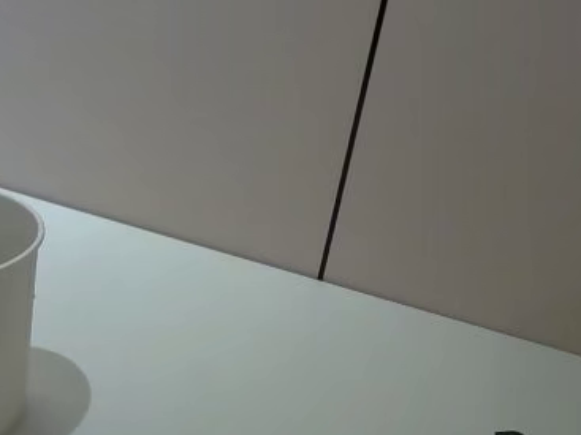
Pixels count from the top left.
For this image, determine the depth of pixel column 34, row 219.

approximately 313 mm

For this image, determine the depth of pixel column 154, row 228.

approximately 539 mm

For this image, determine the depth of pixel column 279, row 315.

approximately 467 mm

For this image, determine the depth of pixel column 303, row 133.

approximately 465 mm

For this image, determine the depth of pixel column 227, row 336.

approximately 436 mm

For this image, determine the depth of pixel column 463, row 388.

approximately 425 mm

